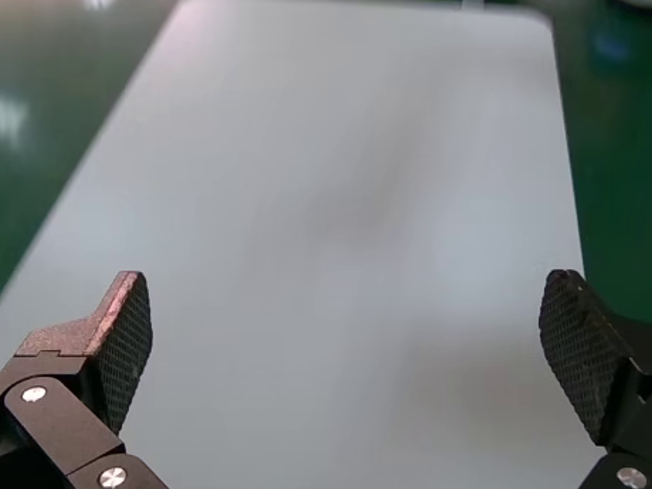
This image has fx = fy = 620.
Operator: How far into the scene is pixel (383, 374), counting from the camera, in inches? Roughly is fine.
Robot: The camera is separated from pixel (383, 374) by 22 in.
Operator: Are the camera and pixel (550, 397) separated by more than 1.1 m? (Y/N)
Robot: N
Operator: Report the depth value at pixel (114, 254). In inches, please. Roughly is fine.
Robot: From the viewpoint of this photo, pixel (114, 254) is 24 in away.
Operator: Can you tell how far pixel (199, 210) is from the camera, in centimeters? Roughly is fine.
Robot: Pixel (199, 210) sits 65 cm from the camera.
